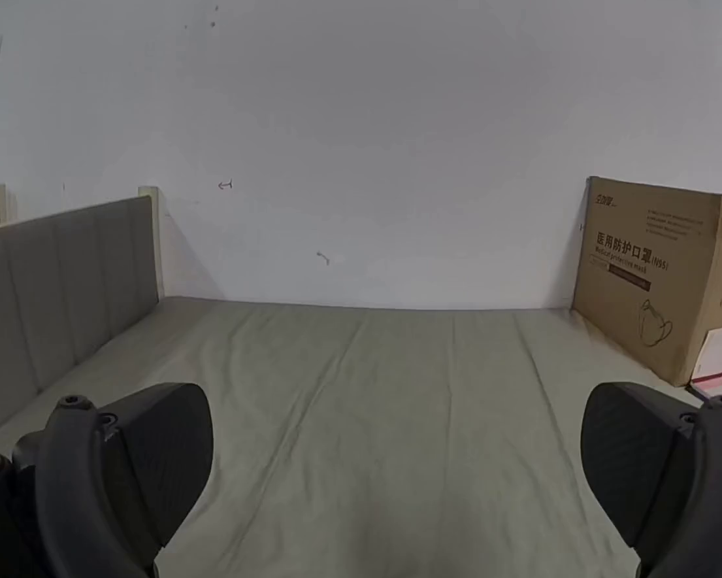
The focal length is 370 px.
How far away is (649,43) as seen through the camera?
3.000ft

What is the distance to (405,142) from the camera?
1081 millimetres

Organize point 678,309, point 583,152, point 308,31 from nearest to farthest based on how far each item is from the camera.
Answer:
point 678,309, point 308,31, point 583,152

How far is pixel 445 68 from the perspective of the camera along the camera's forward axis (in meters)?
0.999

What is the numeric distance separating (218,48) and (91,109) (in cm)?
55.3

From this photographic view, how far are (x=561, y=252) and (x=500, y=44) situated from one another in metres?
0.763

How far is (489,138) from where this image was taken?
107.3 centimetres

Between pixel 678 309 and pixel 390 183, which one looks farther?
pixel 390 183

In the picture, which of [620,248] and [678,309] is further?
[620,248]

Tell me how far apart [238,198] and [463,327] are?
812mm

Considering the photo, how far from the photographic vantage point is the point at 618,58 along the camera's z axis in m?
0.950

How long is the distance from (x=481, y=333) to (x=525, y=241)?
1.237 feet

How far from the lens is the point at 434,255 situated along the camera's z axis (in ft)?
3.934

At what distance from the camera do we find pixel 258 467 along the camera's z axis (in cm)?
55.9

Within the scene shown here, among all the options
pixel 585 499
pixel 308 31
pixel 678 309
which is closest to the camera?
pixel 585 499

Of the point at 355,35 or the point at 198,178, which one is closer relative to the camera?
the point at 355,35

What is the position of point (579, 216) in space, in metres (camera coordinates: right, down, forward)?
(0.779, -0.238, 1.158)

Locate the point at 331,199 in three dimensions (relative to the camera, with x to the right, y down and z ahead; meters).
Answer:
(-0.094, -0.277, 1.139)

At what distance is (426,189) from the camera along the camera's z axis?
1.129 meters

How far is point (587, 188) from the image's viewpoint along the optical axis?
112.4 cm

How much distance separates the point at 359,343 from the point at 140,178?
3.010ft

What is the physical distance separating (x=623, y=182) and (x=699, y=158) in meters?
0.645

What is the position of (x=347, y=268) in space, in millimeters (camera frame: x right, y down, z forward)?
(-45, -66, 1211)
